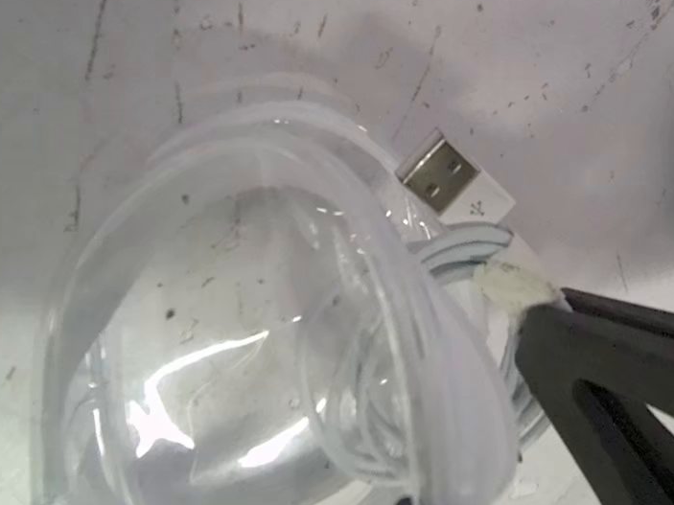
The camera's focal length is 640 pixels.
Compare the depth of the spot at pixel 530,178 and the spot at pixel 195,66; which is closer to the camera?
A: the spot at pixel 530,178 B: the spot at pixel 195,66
B
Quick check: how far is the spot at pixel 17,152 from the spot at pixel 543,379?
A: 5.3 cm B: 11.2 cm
B
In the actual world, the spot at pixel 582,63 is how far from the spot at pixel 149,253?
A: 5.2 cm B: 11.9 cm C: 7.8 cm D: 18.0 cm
B
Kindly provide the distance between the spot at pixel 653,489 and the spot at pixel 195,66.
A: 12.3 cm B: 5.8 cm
A
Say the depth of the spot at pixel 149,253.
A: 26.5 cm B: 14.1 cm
B
